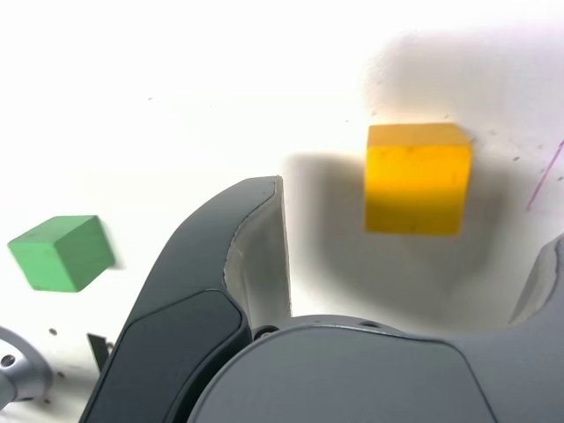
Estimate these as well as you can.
Depth-wise, of the yellow cube near (416, 177) and the green cube near (62, 252), the nearer is the yellow cube.
To grasp the yellow cube near (416, 177), the gripper must open about 4 centimetres.
